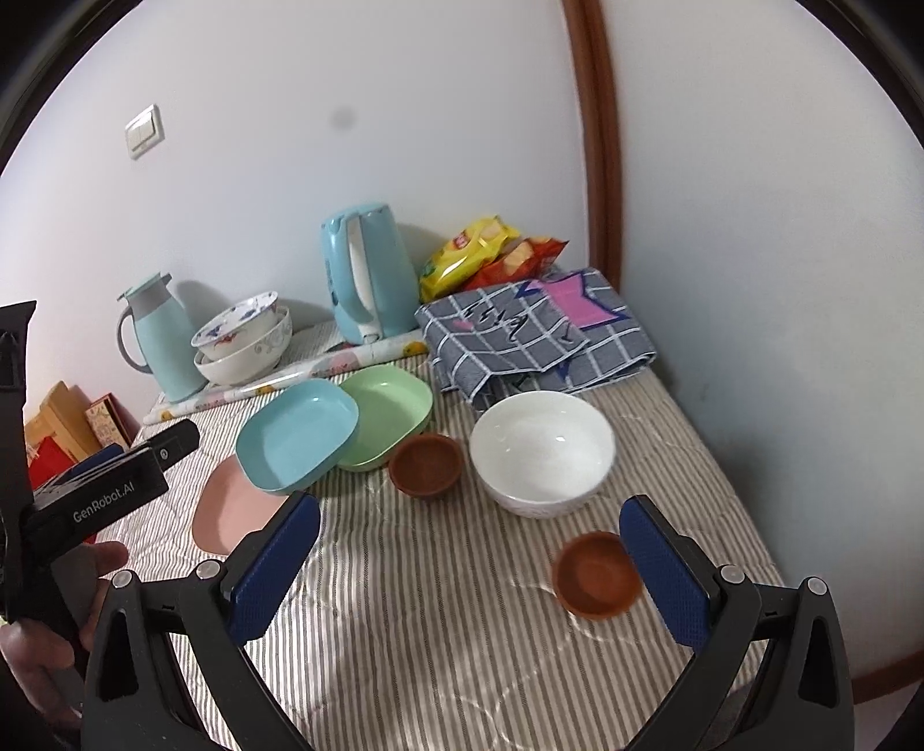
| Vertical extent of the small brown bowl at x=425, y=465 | 2.9cm |
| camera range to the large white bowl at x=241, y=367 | 47.0cm |
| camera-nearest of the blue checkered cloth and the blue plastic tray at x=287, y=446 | the blue plastic tray |
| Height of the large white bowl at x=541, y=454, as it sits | 6.0cm |
